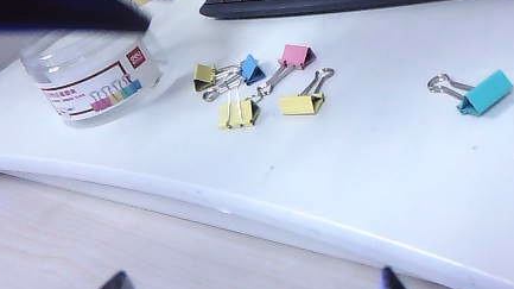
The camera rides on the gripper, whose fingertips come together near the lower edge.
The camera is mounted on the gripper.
### Is the yellow clip @ 236,114 less than 30 inches from the gripper's fingertips? Answer yes or no.
yes

